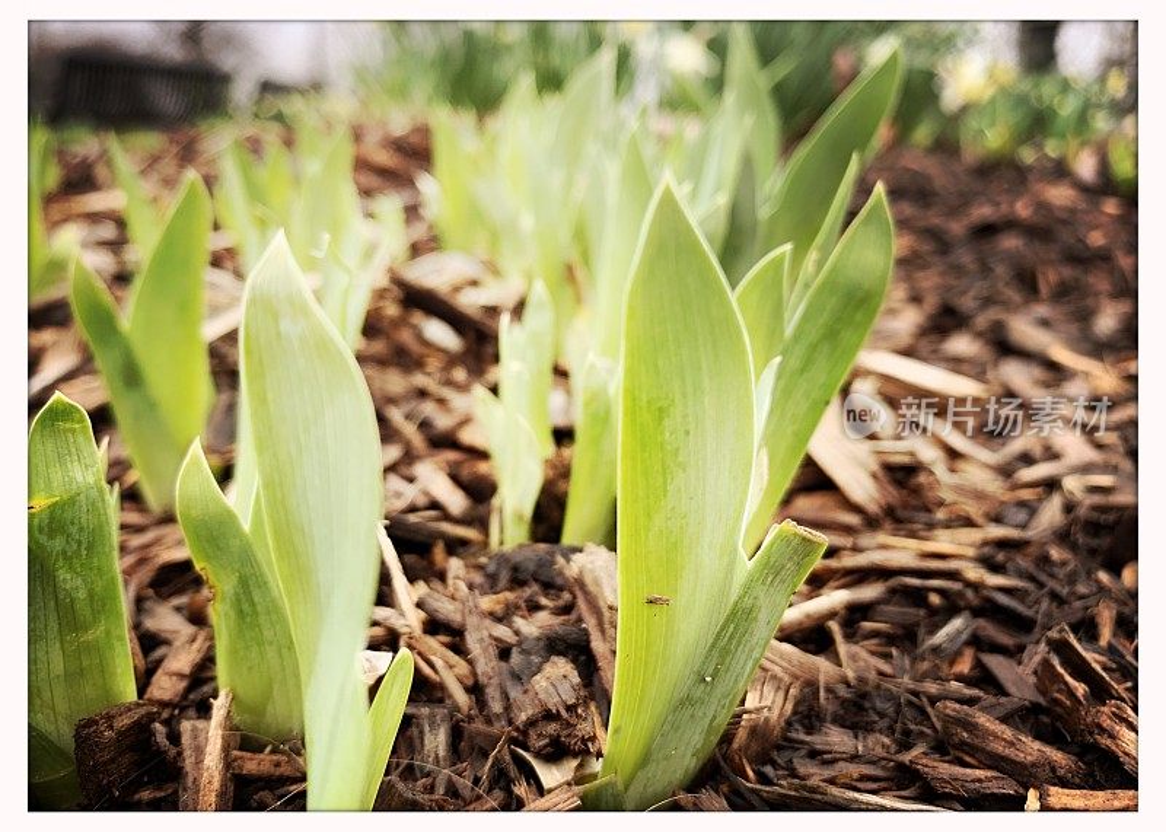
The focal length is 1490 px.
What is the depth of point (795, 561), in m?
0.325
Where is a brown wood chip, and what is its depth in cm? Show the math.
Pixel: (1007, 748)
Edges: (936, 716), (1088, 781)
Apparent span = sqrt((1088 - 936)^2 + (781 - 716)^2) = 165 px
Real span: about 4.1 cm
Distance from the camera = focal length * real span / apparent span = 1490 * 4.1 / 165 = 37.0 cm
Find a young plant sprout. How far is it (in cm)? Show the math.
Pixel: (684, 519)
Edges: (675, 191), (679, 786)
Apparent span = sqrt((679 - 675)^2 + (786 - 191)^2) = 595 px
Real span: about 12.6 cm
Distance from the camera = focal length * real span / apparent span = 1490 * 12.6 / 595 = 31.6 cm
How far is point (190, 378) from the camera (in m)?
0.426
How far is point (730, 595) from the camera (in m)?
0.330
